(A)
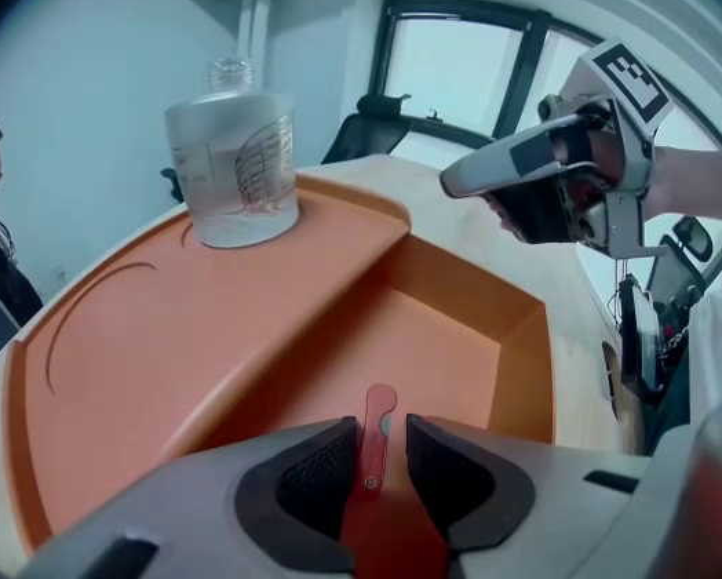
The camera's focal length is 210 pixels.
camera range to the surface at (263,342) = 69mm
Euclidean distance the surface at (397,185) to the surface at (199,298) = 486mm
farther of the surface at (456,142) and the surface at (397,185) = the surface at (456,142)
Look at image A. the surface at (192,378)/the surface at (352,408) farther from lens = the surface at (352,408)
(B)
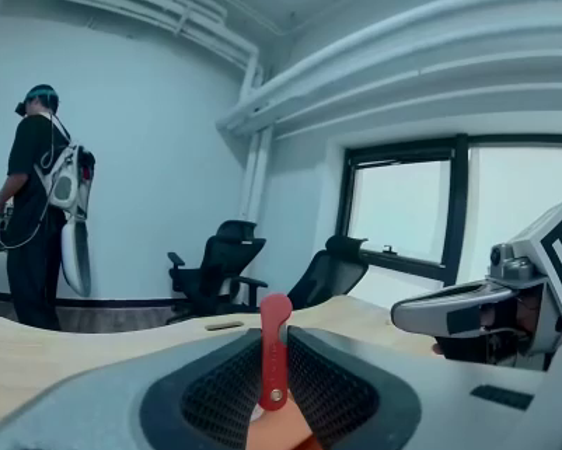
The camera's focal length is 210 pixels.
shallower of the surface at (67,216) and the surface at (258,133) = the surface at (67,216)
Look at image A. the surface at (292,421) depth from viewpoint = 100mm
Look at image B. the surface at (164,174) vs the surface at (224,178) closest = the surface at (164,174)
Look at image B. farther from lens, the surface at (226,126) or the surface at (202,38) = the surface at (226,126)
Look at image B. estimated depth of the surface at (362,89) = 1278mm
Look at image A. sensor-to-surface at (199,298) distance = 79mm
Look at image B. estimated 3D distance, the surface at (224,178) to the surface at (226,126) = 592mm
